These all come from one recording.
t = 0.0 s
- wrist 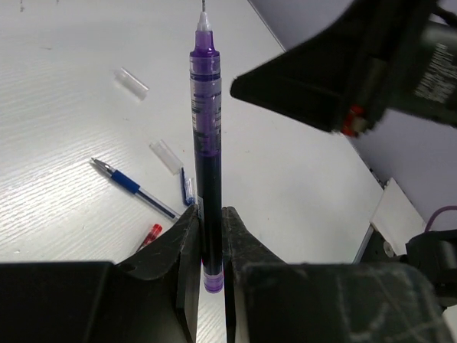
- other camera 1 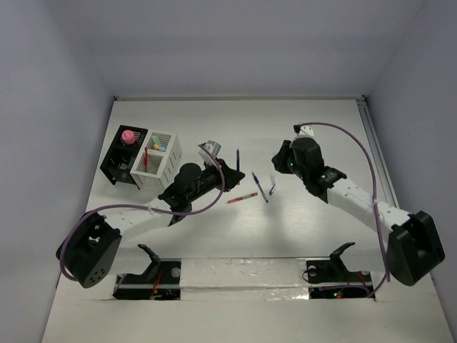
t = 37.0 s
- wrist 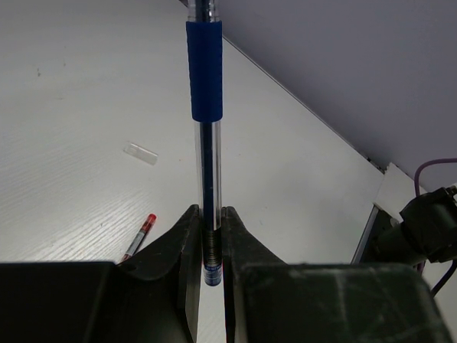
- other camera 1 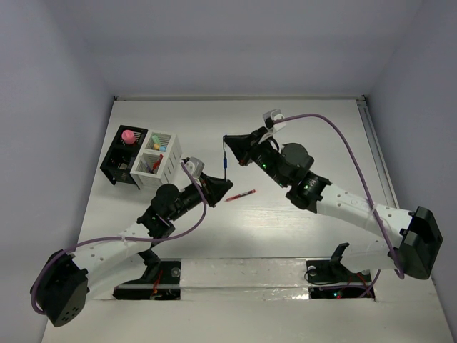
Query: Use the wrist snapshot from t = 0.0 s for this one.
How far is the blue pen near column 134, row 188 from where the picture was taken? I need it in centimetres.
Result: 29.9 cm
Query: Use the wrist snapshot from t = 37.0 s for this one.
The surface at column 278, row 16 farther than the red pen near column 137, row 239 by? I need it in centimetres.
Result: 38.0 cm
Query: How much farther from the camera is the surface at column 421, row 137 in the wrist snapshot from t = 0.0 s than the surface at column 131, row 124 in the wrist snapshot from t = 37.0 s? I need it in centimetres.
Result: 18.3 cm
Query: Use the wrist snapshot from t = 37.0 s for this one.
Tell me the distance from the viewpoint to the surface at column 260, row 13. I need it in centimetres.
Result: 72.0 cm
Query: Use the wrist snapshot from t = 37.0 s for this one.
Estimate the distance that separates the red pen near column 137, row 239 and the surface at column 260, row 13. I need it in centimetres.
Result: 62.7 cm
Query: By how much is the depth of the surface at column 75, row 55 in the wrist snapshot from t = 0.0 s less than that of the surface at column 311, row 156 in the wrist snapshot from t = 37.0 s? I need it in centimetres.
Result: 24.9 cm
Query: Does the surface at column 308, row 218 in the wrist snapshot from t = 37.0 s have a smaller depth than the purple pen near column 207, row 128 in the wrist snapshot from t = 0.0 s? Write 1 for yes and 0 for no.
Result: 0
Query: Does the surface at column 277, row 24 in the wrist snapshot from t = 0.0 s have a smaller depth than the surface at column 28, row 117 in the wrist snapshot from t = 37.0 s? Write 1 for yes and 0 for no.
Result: 0
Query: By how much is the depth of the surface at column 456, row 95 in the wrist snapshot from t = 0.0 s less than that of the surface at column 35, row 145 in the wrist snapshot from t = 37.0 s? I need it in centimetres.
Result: 16.2 cm
